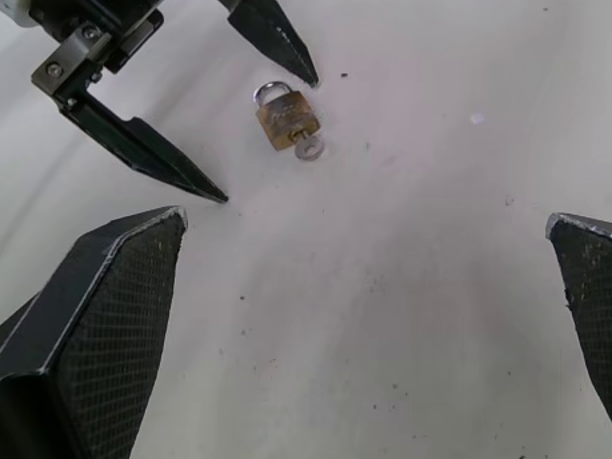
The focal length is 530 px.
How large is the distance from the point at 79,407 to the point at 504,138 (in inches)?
7.09

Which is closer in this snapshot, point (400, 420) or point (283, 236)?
point (400, 420)

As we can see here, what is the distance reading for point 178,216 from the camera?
0.331 ft

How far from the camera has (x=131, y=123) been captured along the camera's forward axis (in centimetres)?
20.6

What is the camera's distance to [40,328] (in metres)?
0.062

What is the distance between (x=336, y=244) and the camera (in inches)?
7.73

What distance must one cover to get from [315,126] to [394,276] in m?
0.080

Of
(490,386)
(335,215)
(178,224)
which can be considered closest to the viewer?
(178,224)

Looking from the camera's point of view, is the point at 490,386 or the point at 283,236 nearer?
the point at 490,386

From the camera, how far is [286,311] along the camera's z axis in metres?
0.188

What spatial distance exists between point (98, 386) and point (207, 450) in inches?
4.52

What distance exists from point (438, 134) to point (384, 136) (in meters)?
0.022

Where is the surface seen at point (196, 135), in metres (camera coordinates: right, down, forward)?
(-0.052, -0.045, 0.249)

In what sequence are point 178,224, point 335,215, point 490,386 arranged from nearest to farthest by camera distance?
point 178,224
point 490,386
point 335,215

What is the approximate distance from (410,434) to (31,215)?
21.2cm

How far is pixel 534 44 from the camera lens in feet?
0.729

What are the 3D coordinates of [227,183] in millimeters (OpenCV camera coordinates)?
(-34, -20, 228)

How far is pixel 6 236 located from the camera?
0.263 meters

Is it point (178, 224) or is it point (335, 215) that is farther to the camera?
point (335, 215)

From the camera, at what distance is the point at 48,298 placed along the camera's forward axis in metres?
0.067

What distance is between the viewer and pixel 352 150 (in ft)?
0.717

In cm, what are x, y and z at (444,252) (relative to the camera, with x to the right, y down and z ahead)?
(4.8, 0.8, 18.0)
